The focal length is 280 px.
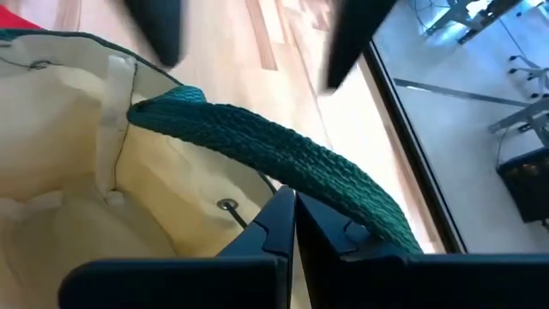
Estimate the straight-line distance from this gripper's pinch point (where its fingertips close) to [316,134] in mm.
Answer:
246

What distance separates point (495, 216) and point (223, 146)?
2531mm

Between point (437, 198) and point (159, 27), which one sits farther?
point (437, 198)

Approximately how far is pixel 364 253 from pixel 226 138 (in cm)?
4.2

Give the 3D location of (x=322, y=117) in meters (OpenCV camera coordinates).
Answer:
(0.066, -0.047, 0.367)

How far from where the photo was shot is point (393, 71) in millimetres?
2194

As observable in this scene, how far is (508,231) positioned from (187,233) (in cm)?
251.8

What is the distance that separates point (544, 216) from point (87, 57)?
293.9cm

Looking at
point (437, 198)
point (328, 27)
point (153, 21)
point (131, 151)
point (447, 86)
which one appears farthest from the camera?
point (447, 86)

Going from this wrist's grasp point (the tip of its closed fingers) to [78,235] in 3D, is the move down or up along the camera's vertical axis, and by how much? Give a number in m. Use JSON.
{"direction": "down", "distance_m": 0.040}

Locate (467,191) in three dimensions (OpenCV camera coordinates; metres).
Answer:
(1.383, 0.274, 1.959)

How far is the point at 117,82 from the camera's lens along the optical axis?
126 mm

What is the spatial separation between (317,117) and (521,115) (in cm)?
281.4

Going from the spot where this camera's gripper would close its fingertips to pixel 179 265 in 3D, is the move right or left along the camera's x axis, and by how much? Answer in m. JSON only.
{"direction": "left", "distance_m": 0.022}

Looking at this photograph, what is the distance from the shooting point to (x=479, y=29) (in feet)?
9.483

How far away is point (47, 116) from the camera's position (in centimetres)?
13.5

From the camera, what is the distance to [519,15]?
363.9cm

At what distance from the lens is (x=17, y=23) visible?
208 millimetres

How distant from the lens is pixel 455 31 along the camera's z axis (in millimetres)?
3136

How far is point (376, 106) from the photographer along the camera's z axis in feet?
1.404

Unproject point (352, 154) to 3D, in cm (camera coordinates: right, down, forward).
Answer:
(10.2, 0.2, 35.9)

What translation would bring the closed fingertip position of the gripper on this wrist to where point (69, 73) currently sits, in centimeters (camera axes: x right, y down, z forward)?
(-10.0, -5.3, 1.2)

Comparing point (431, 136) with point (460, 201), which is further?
point (431, 136)

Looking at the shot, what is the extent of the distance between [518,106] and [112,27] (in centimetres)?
400.2

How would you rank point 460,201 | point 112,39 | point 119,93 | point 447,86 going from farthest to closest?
point 447,86
point 460,201
point 112,39
point 119,93

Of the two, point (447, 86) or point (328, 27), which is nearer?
point (328, 27)

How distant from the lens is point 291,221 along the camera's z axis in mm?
76
